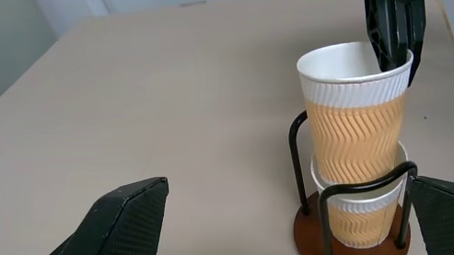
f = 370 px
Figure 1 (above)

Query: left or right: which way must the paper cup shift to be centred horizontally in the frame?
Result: left
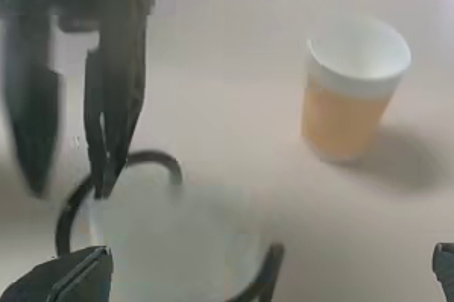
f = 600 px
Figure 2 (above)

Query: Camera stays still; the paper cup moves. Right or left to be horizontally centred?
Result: left
